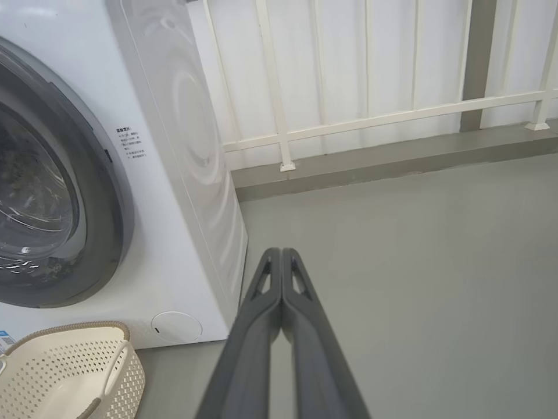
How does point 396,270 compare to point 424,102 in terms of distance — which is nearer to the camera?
point 396,270

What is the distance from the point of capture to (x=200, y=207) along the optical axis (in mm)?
528

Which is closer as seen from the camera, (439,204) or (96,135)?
(96,135)

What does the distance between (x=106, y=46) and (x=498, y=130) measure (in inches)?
56.89

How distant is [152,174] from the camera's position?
41.3 centimetres

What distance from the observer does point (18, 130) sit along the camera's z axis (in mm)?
392

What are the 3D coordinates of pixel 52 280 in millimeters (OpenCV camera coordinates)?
(-392, 122, 471)

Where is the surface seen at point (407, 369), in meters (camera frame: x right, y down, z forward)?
(0.227, 0.283, 0.503)

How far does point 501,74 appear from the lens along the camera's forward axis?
1085 millimetres

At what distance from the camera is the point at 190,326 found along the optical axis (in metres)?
0.570

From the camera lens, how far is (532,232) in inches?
29.15

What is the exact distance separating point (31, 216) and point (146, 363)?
374mm

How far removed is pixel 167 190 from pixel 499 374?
616 mm

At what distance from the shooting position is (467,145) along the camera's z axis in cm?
115.6

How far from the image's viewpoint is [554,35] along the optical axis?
3.234ft

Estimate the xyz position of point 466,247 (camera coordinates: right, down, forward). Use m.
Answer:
(0.488, 0.098, 0.743)

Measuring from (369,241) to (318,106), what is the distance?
611mm

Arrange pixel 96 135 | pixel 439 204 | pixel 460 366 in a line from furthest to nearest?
pixel 439 204
pixel 460 366
pixel 96 135

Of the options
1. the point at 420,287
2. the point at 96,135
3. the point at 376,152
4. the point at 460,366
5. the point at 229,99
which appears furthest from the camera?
the point at 376,152

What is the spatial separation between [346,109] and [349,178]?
0.921ft

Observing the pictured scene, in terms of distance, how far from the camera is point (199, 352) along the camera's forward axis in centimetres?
60.1

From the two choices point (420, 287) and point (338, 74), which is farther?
point (338, 74)

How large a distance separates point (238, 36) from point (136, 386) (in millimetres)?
1071
